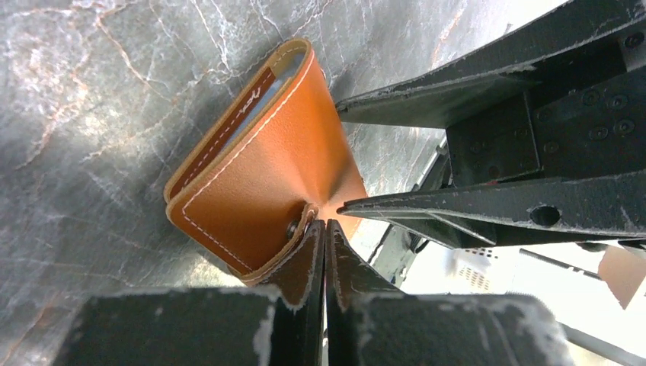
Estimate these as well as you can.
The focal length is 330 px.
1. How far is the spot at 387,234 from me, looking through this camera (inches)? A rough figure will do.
11 in.
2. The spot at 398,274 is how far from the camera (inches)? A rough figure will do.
13 in.
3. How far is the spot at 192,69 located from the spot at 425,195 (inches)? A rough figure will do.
4 in.
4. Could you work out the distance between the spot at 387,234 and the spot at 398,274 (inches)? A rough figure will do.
3 in.
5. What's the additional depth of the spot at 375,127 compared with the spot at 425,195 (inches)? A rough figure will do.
3 in.
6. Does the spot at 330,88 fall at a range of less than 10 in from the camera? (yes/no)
Yes.
